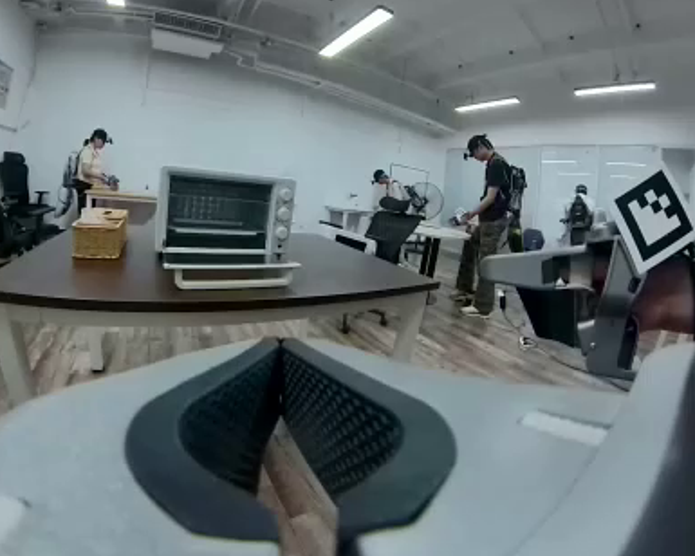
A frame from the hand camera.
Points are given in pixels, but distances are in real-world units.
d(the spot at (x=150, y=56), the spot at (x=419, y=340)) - 4.77 m
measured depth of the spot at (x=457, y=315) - 2.80 m
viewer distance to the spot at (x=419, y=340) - 2.20 m
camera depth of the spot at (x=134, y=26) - 1.95 m
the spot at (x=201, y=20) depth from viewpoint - 2.00 m
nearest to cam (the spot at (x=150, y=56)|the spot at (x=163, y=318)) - The spot at (x=163, y=318)
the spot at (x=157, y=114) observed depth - 2.71 m
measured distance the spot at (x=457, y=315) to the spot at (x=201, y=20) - 4.45 m
